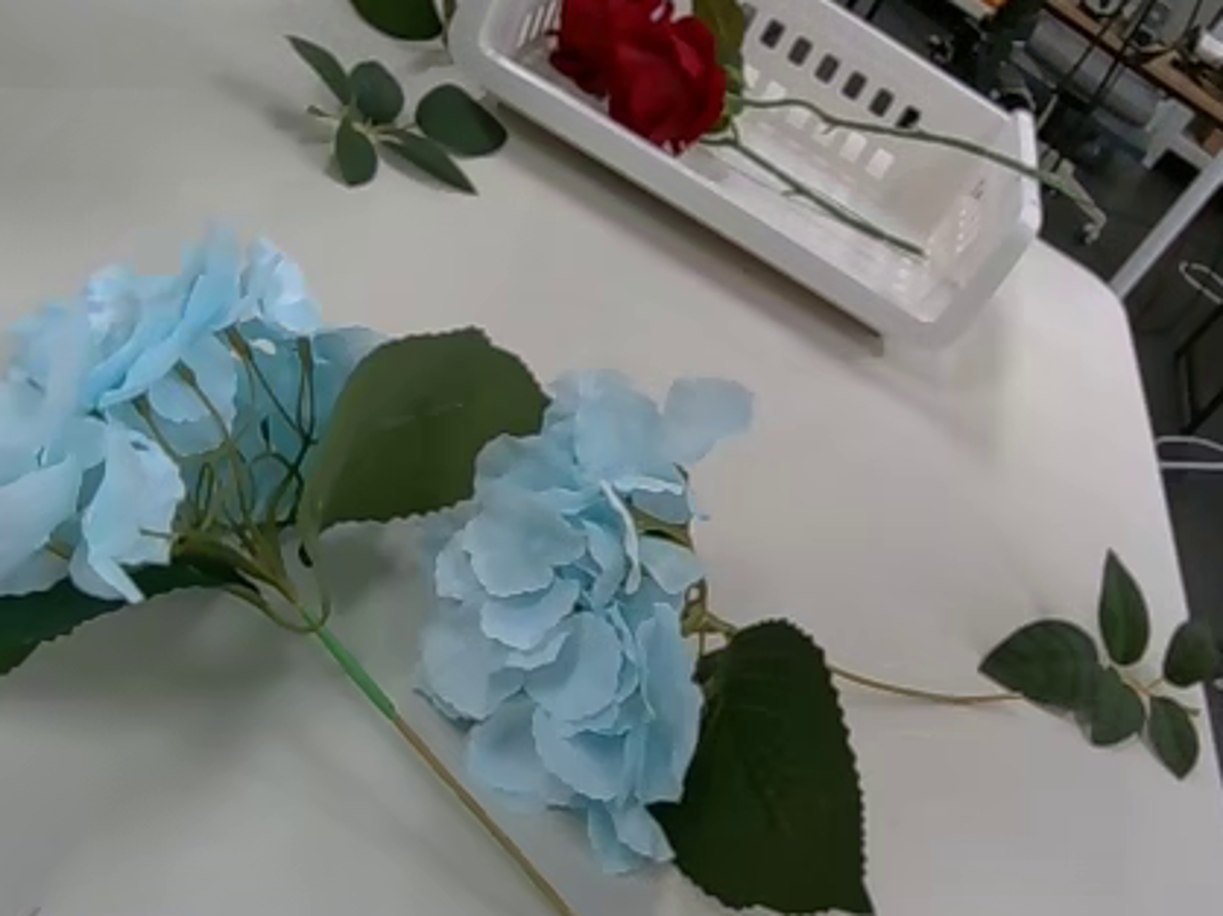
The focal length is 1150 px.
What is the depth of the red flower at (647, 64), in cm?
75.9
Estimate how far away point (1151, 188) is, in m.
4.881
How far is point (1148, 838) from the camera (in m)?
0.511
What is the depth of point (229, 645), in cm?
36.0
